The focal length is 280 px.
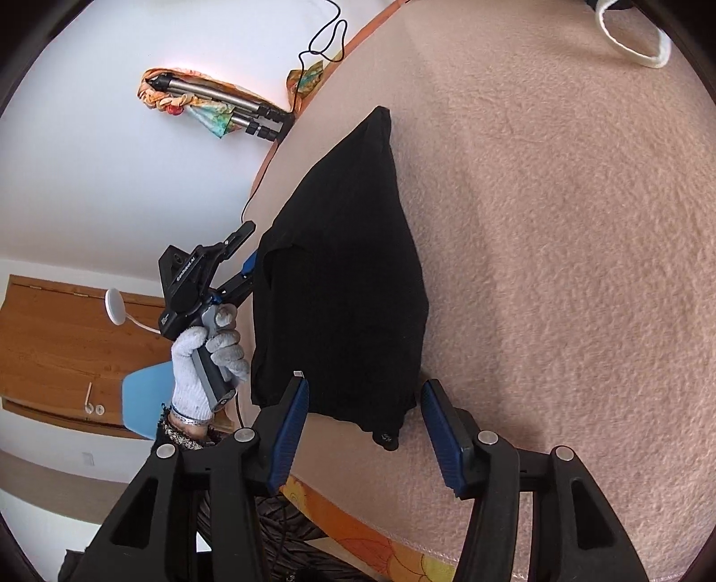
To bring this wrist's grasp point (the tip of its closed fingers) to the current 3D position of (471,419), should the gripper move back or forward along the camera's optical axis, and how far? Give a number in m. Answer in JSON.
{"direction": "back", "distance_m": 0.041}

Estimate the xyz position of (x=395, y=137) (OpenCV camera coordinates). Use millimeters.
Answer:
(26, -128, 176)

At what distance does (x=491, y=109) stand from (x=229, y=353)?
13.28 inches

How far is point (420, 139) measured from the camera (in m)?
0.155

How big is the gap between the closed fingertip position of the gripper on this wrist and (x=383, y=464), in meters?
0.061

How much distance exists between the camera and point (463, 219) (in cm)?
12.6

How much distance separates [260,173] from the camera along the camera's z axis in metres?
0.605

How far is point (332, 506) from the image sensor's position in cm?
18.3

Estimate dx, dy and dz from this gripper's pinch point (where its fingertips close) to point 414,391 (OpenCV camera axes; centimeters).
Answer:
(2.6, 0.6, 0.6)

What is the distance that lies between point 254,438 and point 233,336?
0.267m

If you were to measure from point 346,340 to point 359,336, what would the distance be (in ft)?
0.042

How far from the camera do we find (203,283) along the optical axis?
0.291m

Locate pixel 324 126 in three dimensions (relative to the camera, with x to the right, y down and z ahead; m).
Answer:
(-0.045, -0.226, 0.286)

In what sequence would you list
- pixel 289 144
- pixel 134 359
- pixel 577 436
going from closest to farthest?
1. pixel 577 436
2. pixel 289 144
3. pixel 134 359

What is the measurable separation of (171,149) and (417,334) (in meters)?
0.776

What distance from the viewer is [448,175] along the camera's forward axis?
13.5 cm

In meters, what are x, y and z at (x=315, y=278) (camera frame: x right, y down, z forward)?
(-0.034, -0.023, 0.201)

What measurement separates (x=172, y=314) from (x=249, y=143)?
504 millimetres

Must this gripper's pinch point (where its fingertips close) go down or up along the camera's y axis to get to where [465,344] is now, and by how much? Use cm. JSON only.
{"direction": "up", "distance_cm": 2.0}

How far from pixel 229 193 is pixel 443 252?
0.828 meters

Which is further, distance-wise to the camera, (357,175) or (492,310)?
(357,175)

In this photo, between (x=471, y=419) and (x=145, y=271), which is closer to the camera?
(x=471, y=419)

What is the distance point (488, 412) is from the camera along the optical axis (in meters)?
0.104

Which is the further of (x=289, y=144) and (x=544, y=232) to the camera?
(x=289, y=144)

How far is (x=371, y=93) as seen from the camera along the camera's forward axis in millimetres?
211

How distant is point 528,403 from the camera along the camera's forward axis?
90mm

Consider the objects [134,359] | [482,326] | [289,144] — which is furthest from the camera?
[134,359]
